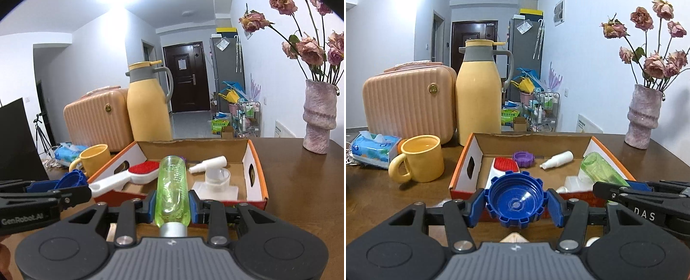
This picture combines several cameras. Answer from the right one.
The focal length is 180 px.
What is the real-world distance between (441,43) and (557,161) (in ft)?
13.351

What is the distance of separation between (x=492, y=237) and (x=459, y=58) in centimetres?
463.1

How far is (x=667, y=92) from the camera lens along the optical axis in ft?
1.965

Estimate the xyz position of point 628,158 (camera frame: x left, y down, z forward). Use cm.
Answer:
(-37.0, 5.7, 52.2)

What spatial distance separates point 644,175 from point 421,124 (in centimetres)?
66.4

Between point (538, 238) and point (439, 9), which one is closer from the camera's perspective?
point (538, 238)

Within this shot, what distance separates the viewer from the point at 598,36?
116.5cm

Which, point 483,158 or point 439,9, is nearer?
point 483,158

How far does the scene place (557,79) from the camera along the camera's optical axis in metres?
2.132

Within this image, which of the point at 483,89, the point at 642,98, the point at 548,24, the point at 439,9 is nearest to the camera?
the point at 483,89

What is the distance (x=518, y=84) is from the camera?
2710 mm

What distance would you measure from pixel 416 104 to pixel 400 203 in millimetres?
276

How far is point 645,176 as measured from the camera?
0.421 meters

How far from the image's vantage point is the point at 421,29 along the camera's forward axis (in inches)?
84.56

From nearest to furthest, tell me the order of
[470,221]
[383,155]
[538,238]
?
[470,221], [538,238], [383,155]

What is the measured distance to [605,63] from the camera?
1.133m

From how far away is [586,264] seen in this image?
0.154ft

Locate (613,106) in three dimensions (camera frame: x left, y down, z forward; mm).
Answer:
(-644, -234, 1095)

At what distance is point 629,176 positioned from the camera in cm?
29.8

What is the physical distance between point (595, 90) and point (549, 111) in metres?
0.840

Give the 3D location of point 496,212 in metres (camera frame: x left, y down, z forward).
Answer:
(0.017, 0.054, 0.127)

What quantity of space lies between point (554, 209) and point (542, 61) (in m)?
3.029
